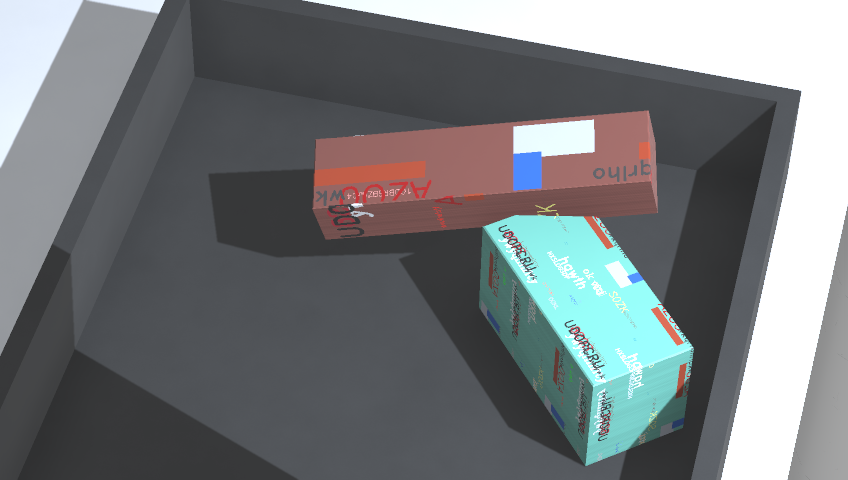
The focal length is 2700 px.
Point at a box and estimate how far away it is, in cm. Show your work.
Location: (485, 174)
Edges: (313, 188), (655, 161)
Size in pixels = √((655 − 313)² + (188 − 161)²) = 343 px
Physical size ≈ 20.0 cm
Distance = focal length × physical size ÷ size in pixels = 2700 × 20.0 ÷ 343 = 157.4 cm
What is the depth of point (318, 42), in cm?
170.0
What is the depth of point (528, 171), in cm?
155.4
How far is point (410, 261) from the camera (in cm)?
164.5
